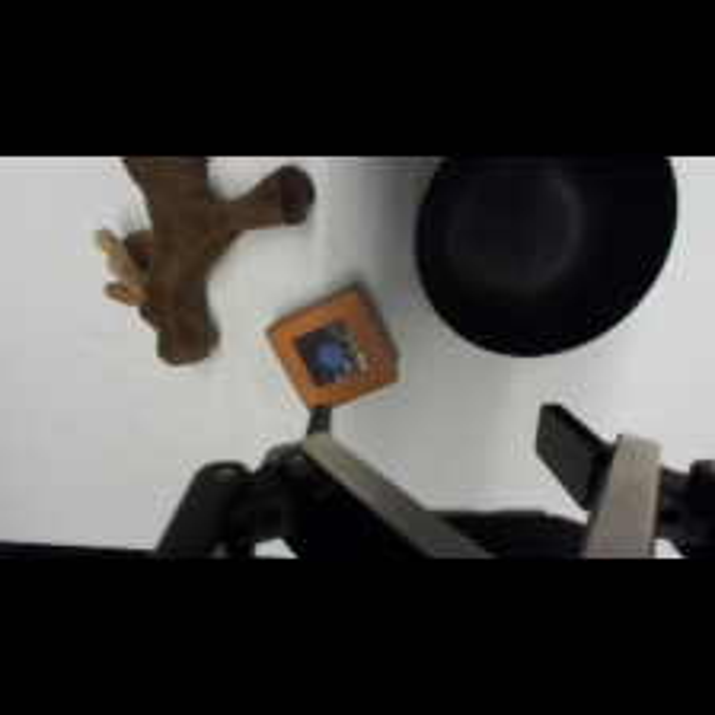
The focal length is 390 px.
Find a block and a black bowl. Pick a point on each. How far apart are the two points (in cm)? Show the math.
Block: pixel (330, 352), depth: about 33.9 cm
Black bowl: pixel (547, 247), depth: about 33.4 cm
Difference in the image plane: about 20.9 cm
Depth difference = 33.9 - 33.4 = 0.5 cm
Straight-line distance = sqrt(difference in the image plane^2 + depth difference^2) = sqrt(20.9^2 + 0.5^2) = 20.9 cm
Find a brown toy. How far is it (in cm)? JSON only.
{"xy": [189, 247], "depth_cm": 30.1}
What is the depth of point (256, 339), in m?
0.38
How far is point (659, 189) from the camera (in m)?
0.28
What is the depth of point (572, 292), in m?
0.33
